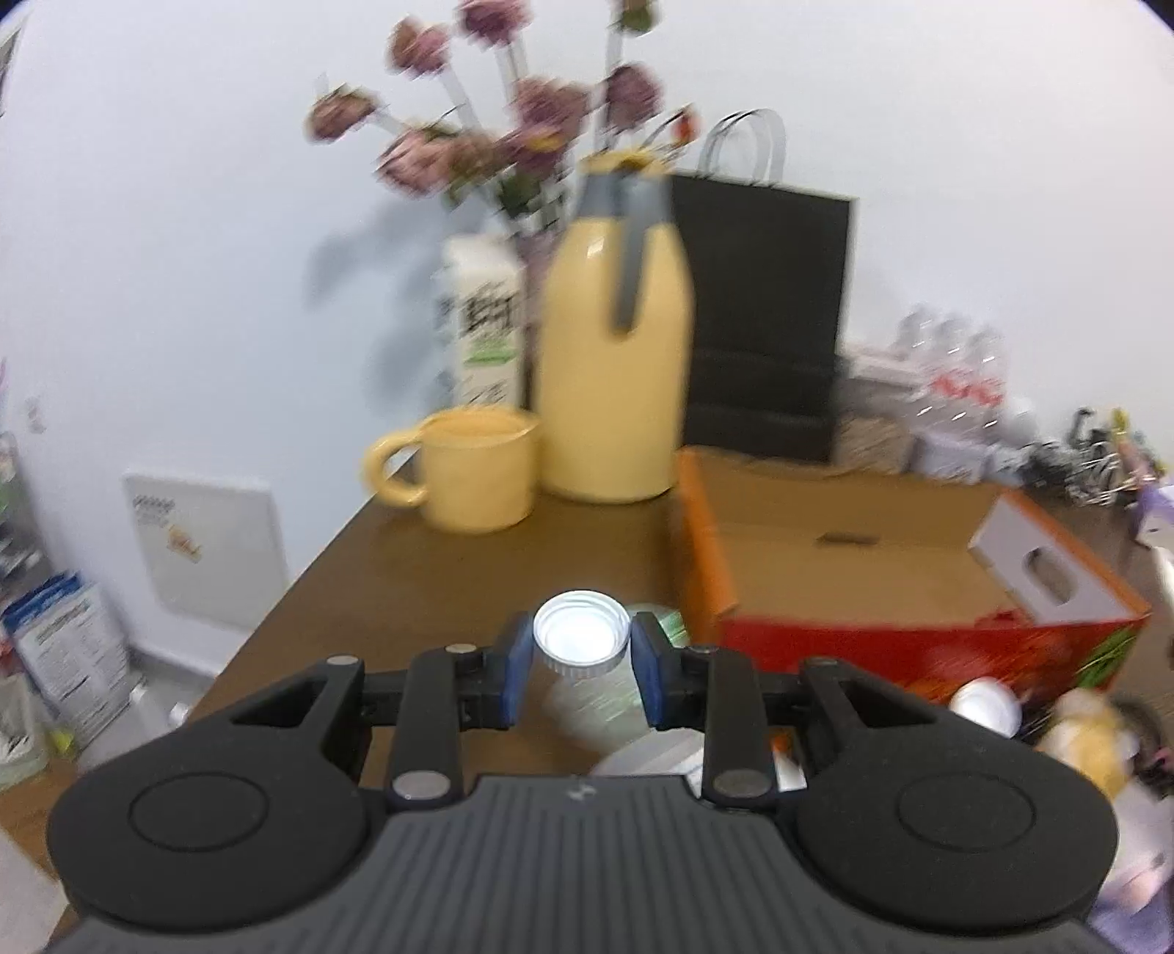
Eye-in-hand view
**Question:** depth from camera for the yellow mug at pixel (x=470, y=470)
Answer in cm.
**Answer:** ~41.5 centimetres.

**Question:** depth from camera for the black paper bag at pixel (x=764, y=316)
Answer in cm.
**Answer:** ~56.7 centimetres.

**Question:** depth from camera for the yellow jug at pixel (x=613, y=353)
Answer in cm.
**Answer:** ~44.8 centimetres.

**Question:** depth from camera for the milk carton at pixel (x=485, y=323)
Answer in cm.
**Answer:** ~53.3 centimetres.

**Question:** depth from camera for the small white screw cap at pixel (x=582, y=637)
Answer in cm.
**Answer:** ~14.2 centimetres.

